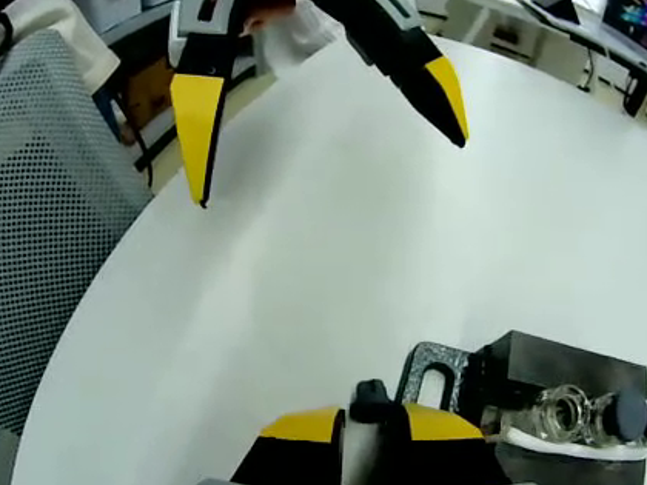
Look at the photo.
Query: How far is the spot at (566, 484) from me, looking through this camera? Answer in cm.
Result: The camera is 6.2 cm from the spot at (566, 484).
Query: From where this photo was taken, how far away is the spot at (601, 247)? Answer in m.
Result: 0.175 m.
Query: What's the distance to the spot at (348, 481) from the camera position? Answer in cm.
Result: It's 10.5 cm away.
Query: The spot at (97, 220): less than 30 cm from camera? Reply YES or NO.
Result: YES.
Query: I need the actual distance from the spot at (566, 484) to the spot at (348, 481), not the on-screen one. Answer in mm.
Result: Just about 83 mm.
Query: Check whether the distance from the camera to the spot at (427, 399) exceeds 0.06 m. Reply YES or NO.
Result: YES.
